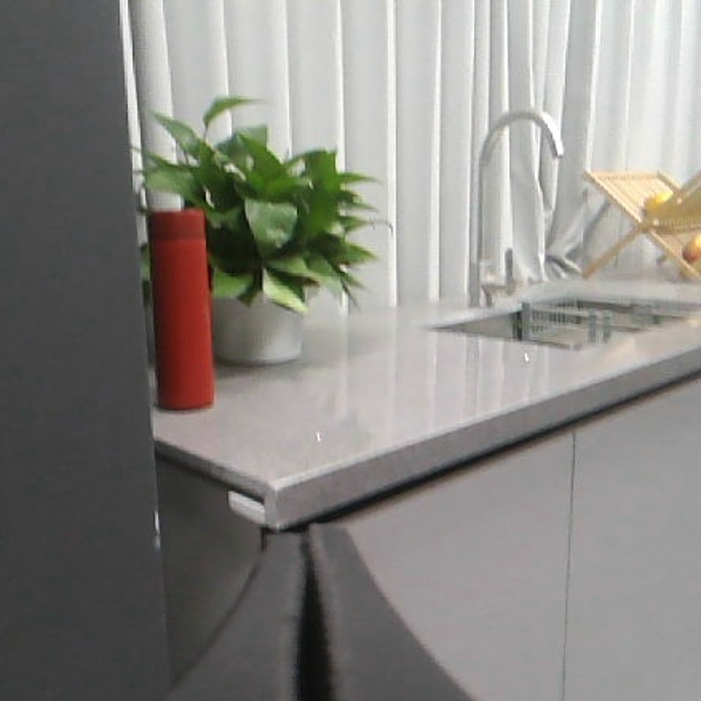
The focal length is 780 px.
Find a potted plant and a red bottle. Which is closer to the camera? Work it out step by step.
Potted plant: pixel (256, 224), depth ≈ 104.1 cm
Red bottle: pixel (182, 305), depth ≈ 90.8 cm
Comparison: 90.8 < 104.1
Closer: red bottle
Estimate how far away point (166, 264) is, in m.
0.893
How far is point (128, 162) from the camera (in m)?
0.528
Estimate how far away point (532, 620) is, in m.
1.032
